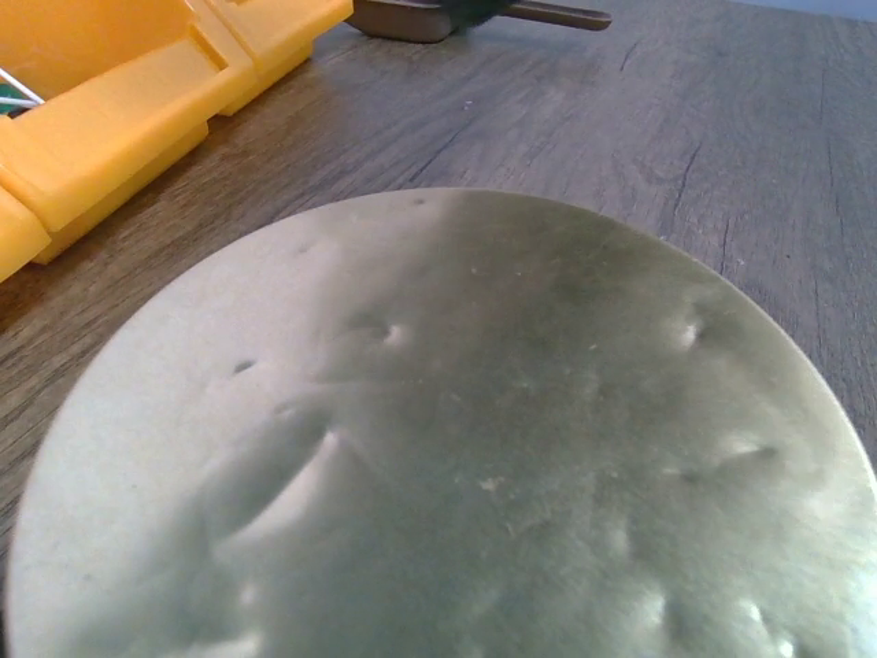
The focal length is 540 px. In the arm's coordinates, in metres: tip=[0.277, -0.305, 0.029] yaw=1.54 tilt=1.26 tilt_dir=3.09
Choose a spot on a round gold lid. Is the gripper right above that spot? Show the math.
Round gold lid: at (443, 424)
Going straight down, the gripper lands at: (447, 529)
Error right in the image ≈ -0.003 m
Error up in the image ≈ -0.012 m (measured in the arm's xy plane; from this camera angle, the point appears above the landing spot)
Image right, in the arm's axes = (cos(yaw), sin(yaw)) = (cos(1.54), sin(1.54)) = (0.031, 1.000)
Image up, in the arm's axes = (-sin(yaw), cos(yaw)) = (-1.000, 0.031)
Move = error right * image right + error up * image up = -0.003 * (0.031, 1.000) + (-0.012) * (-1.000, 0.031) = (0.012, -0.003) m
New position = tip + move = (0.277, -0.305) + (0.012, -0.003) = (0.289, -0.308) m
Length of the move = sqrt(0.012^2 + (-0.003)^2) = 0.012 m
Lined up (within 0.02 m)? 0.012 < 0.02, so yes
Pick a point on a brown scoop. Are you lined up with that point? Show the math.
Brown scoop: at (418, 21)
Going straight down, the gripper lands at: (447, 529)
Error right in the image ≈ -0.017 m
Error up in the image ≈ 0.337 m
Image right, in the arm's axes = (cos(yaw), sin(yaw)) = (cos(1.54), sin(1.54)) = (0.031, 1.000)
Image up, in the arm's axes = (-sin(yaw), cos(yaw)) = (-1.000, 0.031)
Move = error right * image right + error up * image up = -0.017 * (0.031, 1.000) + 0.337 * (-1.000, 0.031) = (-0.338, -0.007) m
New position = tip + move = (0.277, -0.305) + (-0.338, -0.007) = (-0.061, -0.312) m
Length of the move = sqrt((-0.338)^2 + (-0.007)^2) = 0.338 m
Lined up (within 0.02 m)? 0.338 >= 0.02, so no
